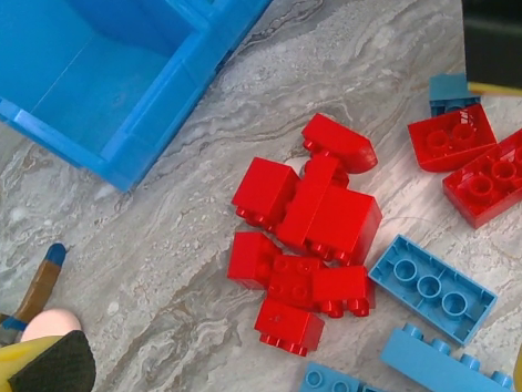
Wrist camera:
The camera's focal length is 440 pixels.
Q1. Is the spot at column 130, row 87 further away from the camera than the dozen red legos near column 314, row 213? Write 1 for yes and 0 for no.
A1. 1

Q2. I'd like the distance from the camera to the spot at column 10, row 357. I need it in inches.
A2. Approximately 3.2in.

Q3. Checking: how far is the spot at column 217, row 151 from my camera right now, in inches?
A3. Approximately 14.7in.

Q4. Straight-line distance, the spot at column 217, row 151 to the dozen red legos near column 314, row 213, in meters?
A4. Approximately 0.130m.

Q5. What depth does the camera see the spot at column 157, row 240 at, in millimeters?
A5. Approximately 357mm.

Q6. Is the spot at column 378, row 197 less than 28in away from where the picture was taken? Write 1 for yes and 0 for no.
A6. 1

